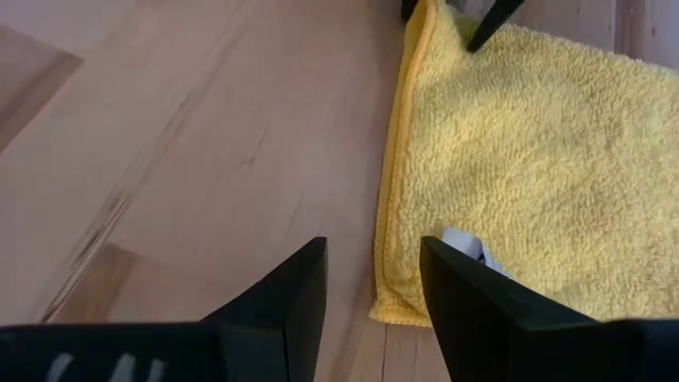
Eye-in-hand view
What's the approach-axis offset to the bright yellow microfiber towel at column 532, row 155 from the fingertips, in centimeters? 5.1 cm
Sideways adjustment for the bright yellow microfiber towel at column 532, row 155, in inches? Right by 2.8 in
